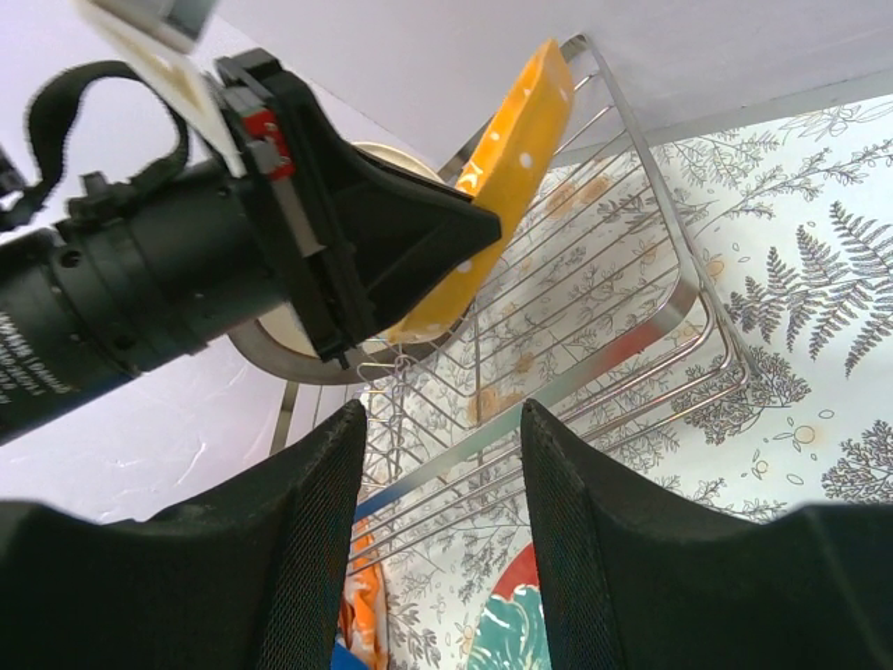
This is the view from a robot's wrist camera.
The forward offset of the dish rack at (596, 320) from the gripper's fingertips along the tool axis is 19.6 cm.
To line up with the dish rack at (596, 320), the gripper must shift right.
